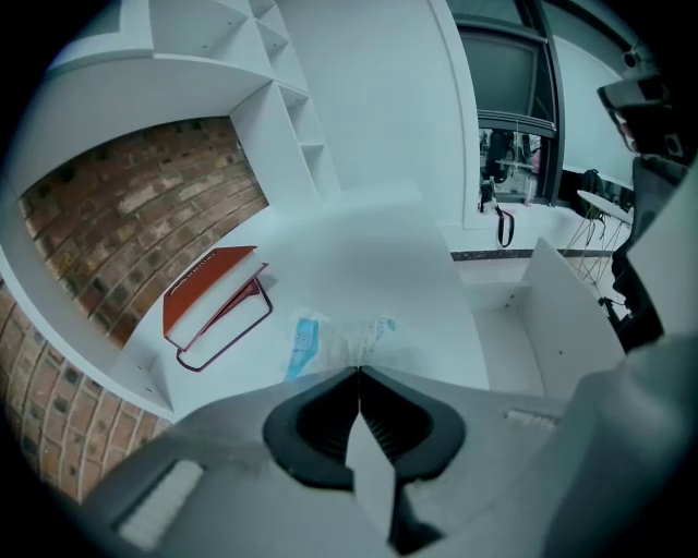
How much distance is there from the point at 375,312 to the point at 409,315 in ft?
0.12

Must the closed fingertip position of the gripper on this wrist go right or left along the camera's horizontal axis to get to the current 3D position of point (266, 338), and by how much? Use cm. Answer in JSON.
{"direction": "left", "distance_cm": 12.1}

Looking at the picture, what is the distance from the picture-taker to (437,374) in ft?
0.38

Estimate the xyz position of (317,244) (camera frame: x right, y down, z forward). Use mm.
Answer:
(-81, -83, 352)

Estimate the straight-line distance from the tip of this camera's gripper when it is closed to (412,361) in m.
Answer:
0.05

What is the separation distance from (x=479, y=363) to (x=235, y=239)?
2.105ft

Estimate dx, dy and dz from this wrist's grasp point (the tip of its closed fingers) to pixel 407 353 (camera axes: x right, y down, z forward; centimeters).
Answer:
(3.9, 1.1, 2.6)

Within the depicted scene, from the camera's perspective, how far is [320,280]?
0.25 meters

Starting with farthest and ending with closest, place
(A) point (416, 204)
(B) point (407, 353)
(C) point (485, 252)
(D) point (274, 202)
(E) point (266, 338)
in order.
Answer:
(C) point (485, 252), (D) point (274, 202), (A) point (416, 204), (E) point (266, 338), (B) point (407, 353)

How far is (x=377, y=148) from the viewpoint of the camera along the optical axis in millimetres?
809

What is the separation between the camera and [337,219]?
17.55 inches

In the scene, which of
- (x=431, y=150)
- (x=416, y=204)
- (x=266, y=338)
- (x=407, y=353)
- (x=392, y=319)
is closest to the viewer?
(x=407, y=353)

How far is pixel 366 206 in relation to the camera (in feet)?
1.55

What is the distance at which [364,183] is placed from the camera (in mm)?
968

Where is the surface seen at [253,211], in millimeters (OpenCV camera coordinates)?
(-439, -306, 617)

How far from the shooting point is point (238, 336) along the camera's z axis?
194 mm

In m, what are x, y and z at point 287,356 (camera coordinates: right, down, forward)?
(-0.074, 0.082, 0.164)

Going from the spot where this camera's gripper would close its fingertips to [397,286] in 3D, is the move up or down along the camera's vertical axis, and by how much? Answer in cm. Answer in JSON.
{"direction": "up", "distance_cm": 4.9}

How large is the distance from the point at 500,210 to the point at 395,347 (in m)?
1.45

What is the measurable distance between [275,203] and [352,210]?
1.206ft

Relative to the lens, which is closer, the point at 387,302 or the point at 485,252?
the point at 387,302

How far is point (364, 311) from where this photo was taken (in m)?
0.18

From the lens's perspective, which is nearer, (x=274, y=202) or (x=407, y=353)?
(x=407, y=353)

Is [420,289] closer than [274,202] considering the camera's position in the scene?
Yes

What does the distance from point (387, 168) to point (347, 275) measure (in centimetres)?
96.8

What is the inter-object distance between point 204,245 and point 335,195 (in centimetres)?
58.2

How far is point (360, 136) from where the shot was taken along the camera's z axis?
2.526ft
